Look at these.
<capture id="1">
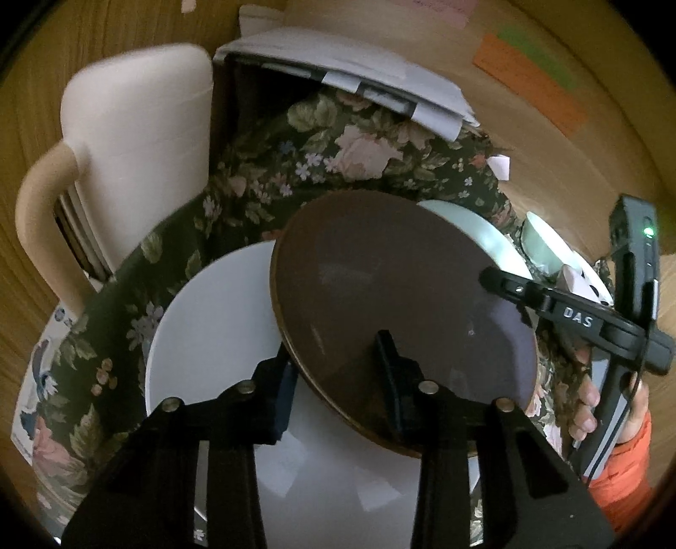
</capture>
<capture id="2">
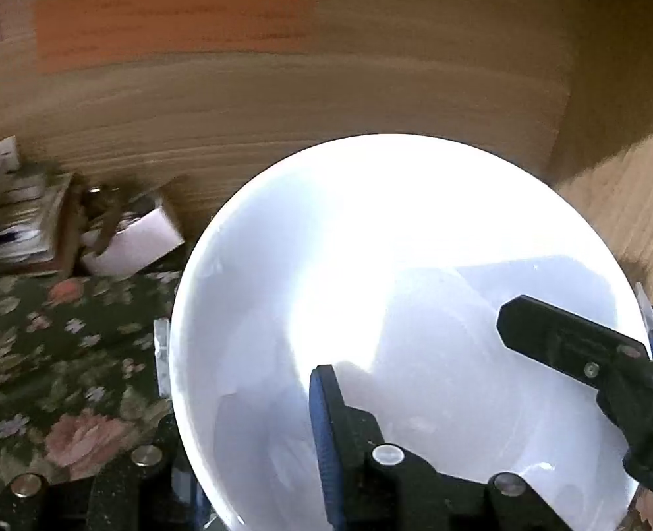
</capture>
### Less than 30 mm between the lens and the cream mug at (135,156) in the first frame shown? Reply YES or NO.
NO

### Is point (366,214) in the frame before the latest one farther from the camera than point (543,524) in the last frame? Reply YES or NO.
YES

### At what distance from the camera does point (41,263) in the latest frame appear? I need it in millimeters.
196

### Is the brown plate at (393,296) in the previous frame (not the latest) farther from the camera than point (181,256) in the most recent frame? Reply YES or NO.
NO

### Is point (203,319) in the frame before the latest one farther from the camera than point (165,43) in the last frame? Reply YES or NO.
NO

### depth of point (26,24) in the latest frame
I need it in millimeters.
182

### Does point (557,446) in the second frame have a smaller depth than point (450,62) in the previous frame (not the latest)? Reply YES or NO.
YES

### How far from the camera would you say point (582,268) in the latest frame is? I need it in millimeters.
108

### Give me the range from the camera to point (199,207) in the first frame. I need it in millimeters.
115

